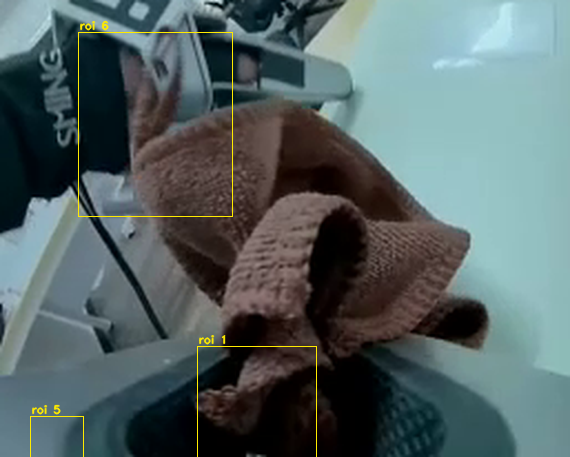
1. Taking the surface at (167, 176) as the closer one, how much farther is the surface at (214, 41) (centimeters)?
~7.9 cm
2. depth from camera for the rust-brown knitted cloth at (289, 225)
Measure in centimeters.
~8.6 cm
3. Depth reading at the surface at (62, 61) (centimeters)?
~13.9 cm
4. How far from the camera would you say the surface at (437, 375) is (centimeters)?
~7.5 cm
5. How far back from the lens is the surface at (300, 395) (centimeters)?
~8.7 cm
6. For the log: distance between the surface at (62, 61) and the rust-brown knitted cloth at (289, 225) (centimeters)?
~15.0 cm
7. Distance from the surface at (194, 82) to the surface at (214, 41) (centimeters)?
~3.7 cm
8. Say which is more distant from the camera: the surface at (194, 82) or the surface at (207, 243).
the surface at (194, 82)
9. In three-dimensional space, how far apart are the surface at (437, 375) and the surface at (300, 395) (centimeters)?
~3.5 cm
